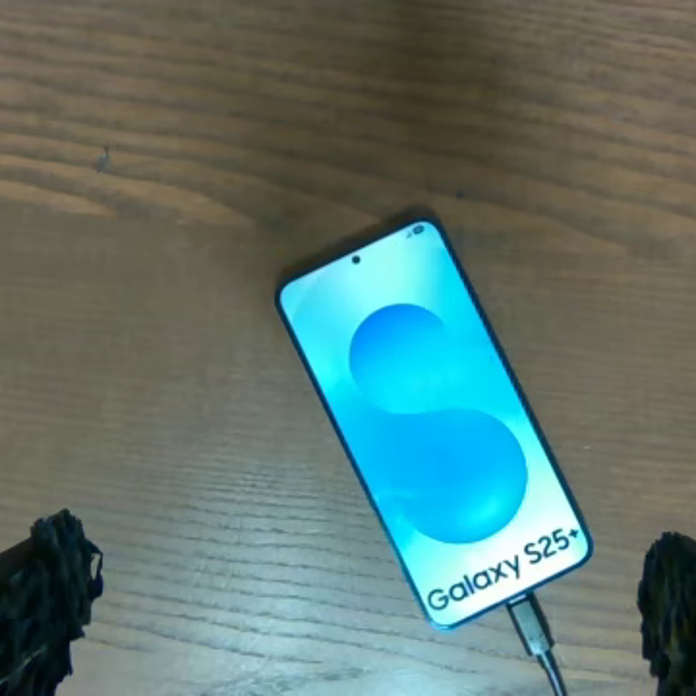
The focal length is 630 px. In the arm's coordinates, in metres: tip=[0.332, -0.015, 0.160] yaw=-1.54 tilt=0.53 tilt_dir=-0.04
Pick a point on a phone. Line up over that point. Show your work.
Phone: at (434, 430)
Going straight down, the gripper lands at: (348, 458)
Offset right in the picture: about 0.035 m
Offset up in the picture: about 0.012 m
Picture right, in the arm's axes = (cos(yaw), sin(yaw)) = (cos(-1.54), sin(-1.54)) = (0.031, -1.000)
Picture up, in the arm's axes = (-sin(yaw), cos(yaw)) = (1.000, 0.031)
Move = offset right * picture right + offset up * picture up = 0.035 * (0.031, -1.000) + 0.012 * (1.000, 0.031) = (0.013, -0.035) m
Goal = tip + move = (0.332, -0.015) + (0.013, -0.035) = (0.345, -0.050) m
Length of the move = sqrt(0.013^2 + (-0.035)^2) = 0.037 m
Lined up before moving (within 0.02 m)? 0.037 >= 0.02, so no
